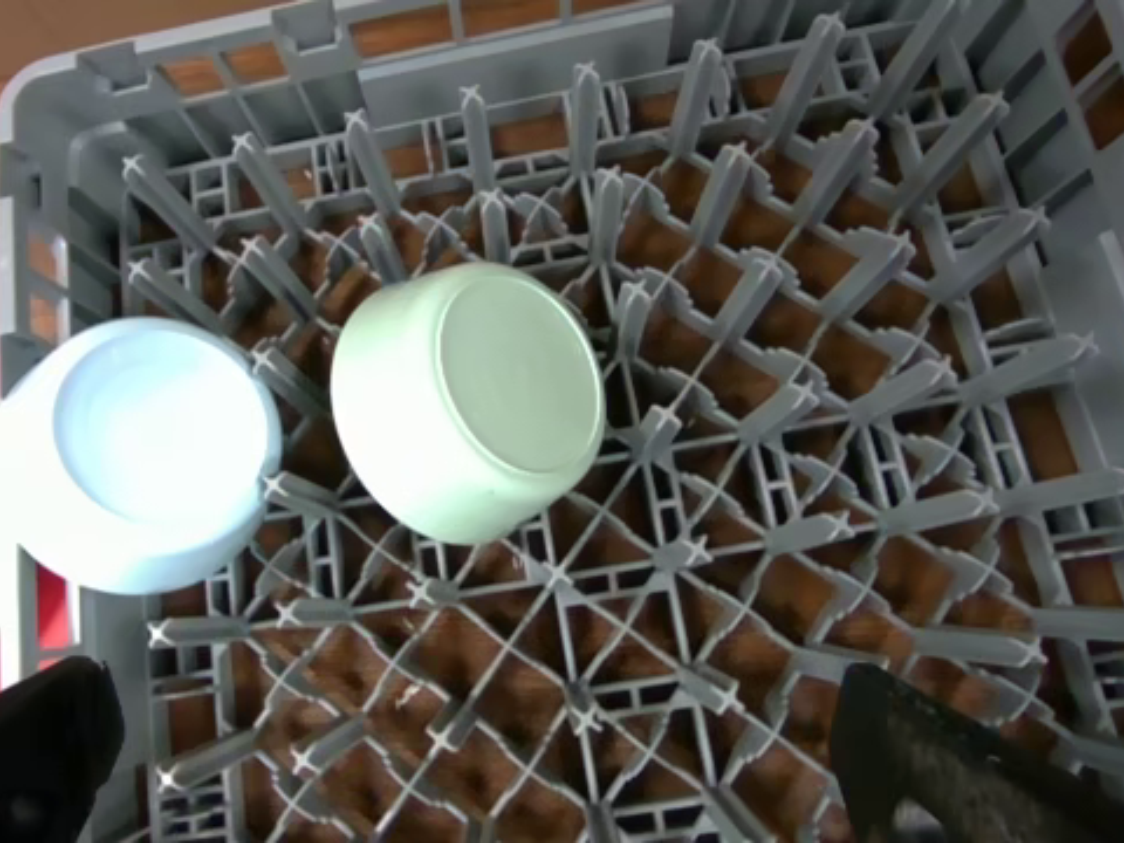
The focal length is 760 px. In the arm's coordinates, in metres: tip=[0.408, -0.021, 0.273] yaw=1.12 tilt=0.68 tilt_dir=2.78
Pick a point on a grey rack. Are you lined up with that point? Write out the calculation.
Grey rack: at (820, 481)
Going straight down, the gripper lands at: (510, 633)
Gap right in the image ≈ 0.145 m
Gap up in the image ≈ 0.070 m
Image right, in the arm's axes = (cos(yaw), sin(yaw)) = (cos(1.12), sin(1.12)) = (0.436, 0.900)
Image up, in the arm's axes = (-sin(yaw), cos(yaw)) = (-0.900, 0.436)
Move = gap right * image right + gap up * image up = 0.145 * (0.436, 0.900) + 0.070 * (-0.900, 0.436) = (0.000, 0.161) m
New position = tip + move = (0.408, -0.021) + (0.000, 0.161) = (0.408, 0.140) m
Length of the move = sqrt(0.000^2 + 0.161^2) = 0.161 m
Lined up (within 0.02 m)? 0.161 >= 0.02, so no
